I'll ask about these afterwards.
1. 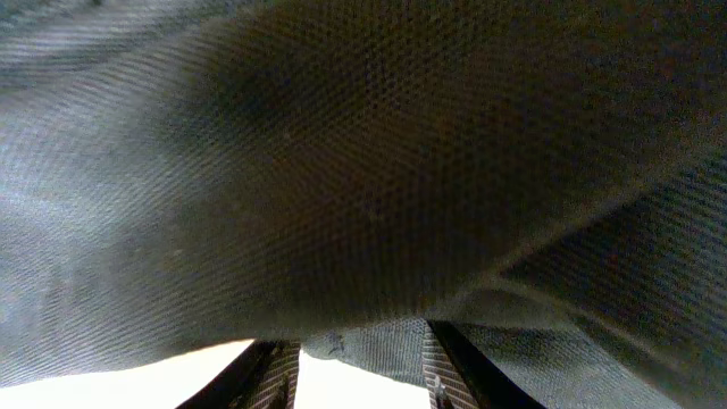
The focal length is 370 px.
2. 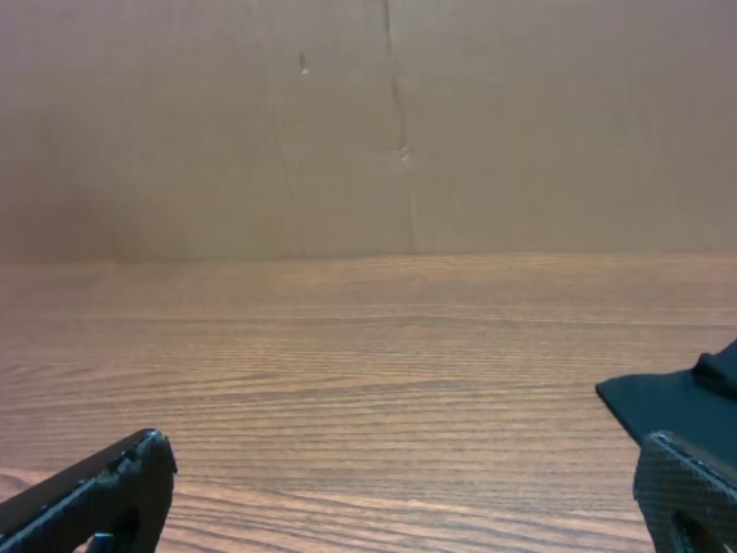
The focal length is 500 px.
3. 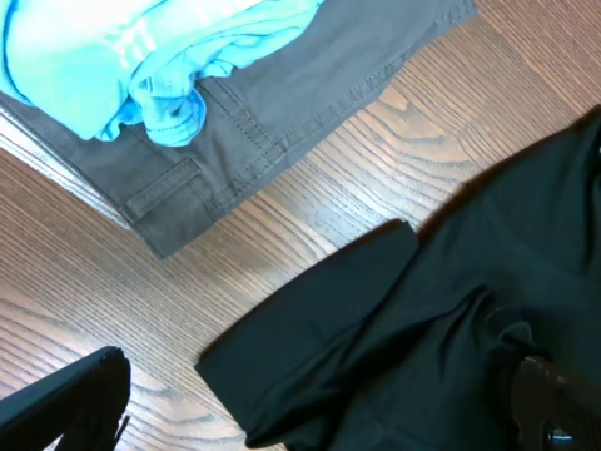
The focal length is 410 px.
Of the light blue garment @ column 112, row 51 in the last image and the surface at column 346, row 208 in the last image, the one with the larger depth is the surface at column 346, row 208 in the last image.
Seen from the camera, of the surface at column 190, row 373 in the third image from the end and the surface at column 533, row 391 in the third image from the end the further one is the surface at column 190, row 373 in the third image from the end.
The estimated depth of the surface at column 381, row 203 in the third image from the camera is 31.3 cm.
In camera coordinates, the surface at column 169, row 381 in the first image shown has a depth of 13.6 cm.
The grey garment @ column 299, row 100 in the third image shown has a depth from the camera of 23.7 cm.
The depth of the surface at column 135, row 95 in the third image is 21.8 cm.
